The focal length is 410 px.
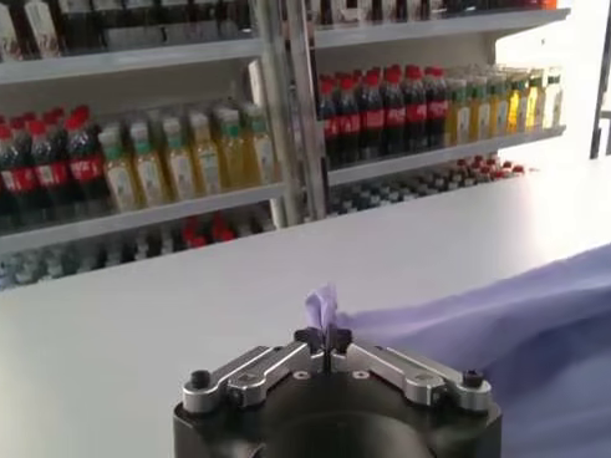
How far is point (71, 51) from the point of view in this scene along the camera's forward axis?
0.91 metres

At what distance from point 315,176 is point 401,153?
0.34 metres

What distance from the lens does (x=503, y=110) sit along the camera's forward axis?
50.27 inches

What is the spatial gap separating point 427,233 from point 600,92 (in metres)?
1.13

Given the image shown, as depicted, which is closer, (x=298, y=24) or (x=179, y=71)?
(x=298, y=24)

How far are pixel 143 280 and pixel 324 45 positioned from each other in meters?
0.82

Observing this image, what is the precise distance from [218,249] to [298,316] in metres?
0.20

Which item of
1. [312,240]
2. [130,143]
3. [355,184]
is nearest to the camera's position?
[312,240]

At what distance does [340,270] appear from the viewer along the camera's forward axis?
1.458ft

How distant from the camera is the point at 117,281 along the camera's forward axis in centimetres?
46.9

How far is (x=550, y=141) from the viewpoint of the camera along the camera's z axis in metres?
1.48

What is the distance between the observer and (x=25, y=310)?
42.8 centimetres

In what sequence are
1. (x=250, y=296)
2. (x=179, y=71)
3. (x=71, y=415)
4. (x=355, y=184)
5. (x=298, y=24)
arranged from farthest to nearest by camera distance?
(x=355, y=184), (x=179, y=71), (x=298, y=24), (x=250, y=296), (x=71, y=415)

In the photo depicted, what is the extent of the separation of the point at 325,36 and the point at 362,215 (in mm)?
652

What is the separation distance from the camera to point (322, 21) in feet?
3.54

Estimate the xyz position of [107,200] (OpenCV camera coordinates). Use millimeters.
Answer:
(-483, -68, 991)

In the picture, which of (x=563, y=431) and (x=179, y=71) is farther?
(x=179, y=71)

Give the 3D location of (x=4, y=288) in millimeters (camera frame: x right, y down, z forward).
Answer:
(-765, 150, 1016)

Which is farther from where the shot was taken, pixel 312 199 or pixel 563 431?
pixel 312 199

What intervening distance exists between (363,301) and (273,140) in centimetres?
76.8

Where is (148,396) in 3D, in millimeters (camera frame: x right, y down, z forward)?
(-114, 122, 294)

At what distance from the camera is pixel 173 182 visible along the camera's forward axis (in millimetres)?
1022

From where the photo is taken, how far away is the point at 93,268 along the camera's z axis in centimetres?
108.7
